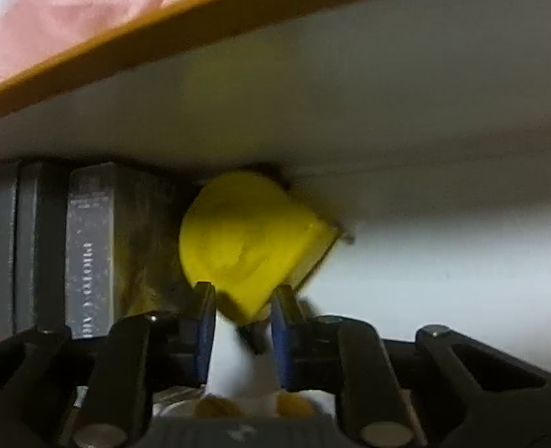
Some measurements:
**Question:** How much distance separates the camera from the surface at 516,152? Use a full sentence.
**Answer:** The estimated depth of the surface at 516,152 from the camera is 14.2 centimeters.

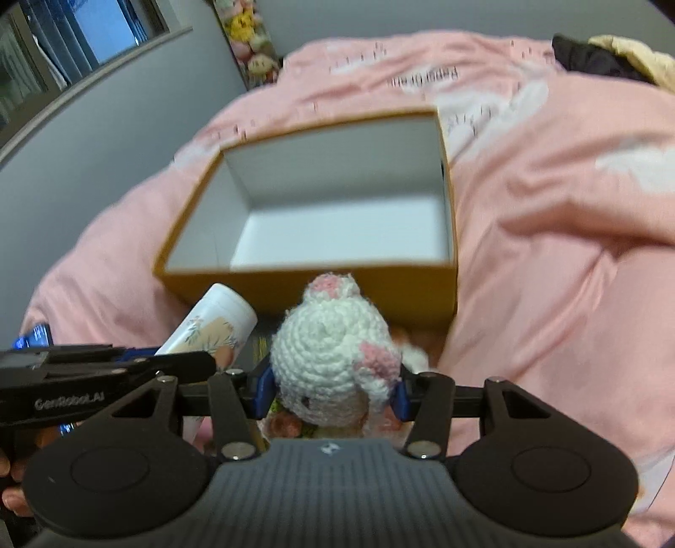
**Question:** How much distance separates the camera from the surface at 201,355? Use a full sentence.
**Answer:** The estimated depth of the surface at 201,355 from the camera is 15.6 centimeters.

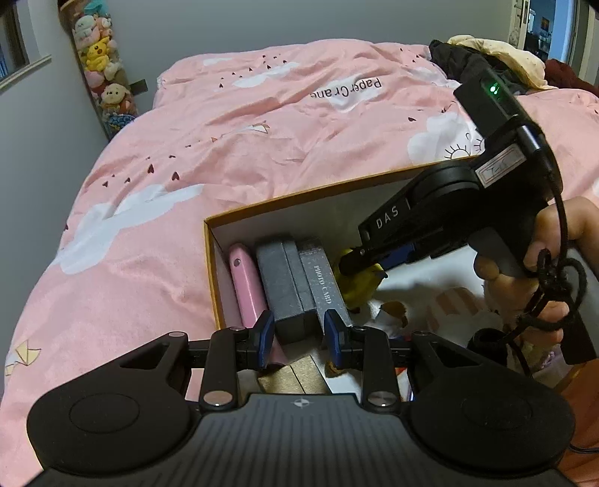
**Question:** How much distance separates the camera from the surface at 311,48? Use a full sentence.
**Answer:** The estimated depth of the surface at 311,48 from the camera is 60.7 centimeters.

